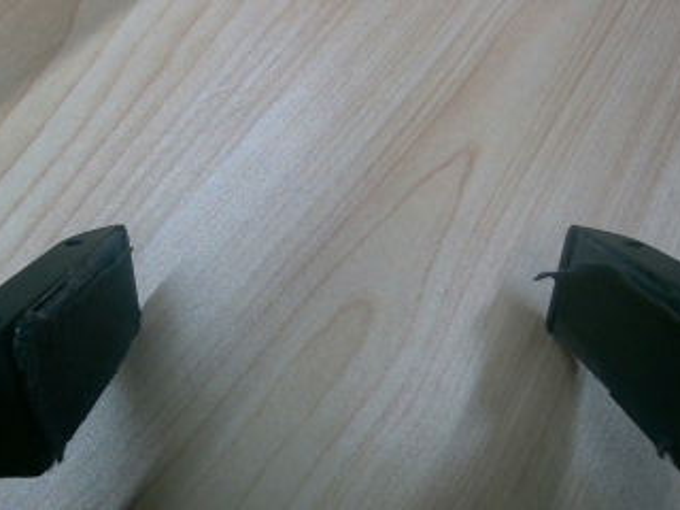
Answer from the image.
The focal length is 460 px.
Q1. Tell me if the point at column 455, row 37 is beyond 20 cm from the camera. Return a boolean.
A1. False

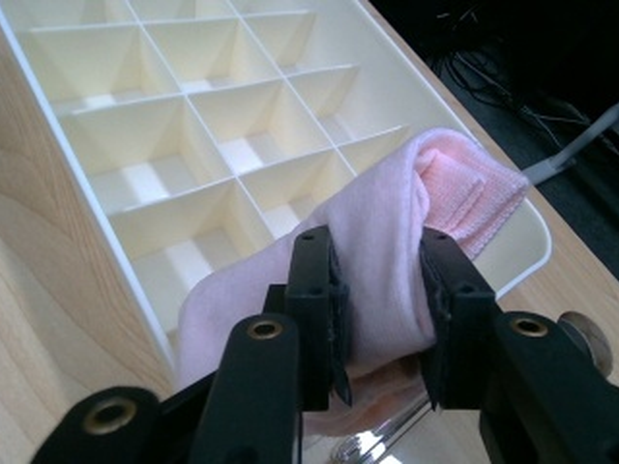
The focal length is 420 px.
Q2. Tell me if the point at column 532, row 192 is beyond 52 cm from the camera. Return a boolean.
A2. False

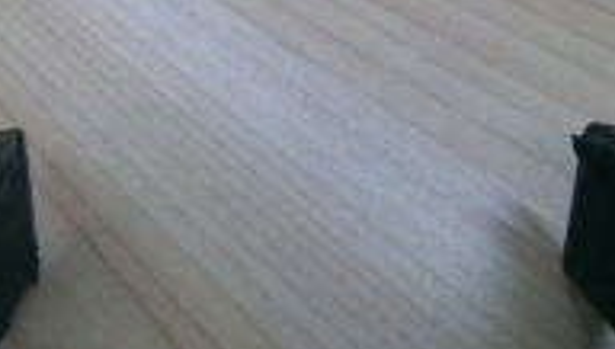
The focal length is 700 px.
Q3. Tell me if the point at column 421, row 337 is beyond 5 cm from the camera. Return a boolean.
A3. True

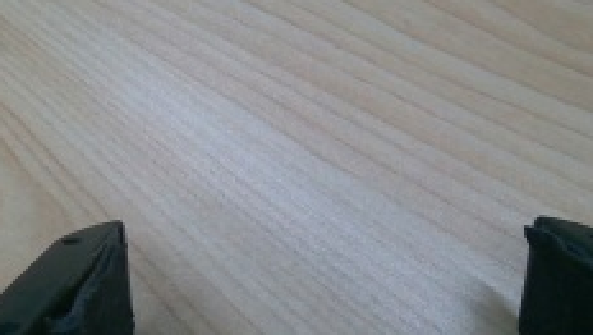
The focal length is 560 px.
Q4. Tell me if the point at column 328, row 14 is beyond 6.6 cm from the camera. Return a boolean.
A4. True

